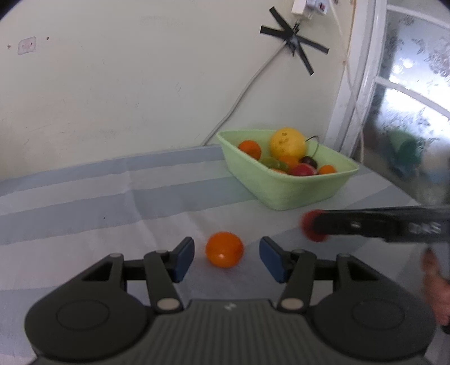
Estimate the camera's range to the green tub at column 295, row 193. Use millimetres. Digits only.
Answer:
223
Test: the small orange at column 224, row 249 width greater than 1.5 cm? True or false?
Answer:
true
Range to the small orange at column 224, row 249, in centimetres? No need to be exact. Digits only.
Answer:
15
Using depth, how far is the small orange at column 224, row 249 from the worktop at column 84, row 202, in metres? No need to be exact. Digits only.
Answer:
0.17
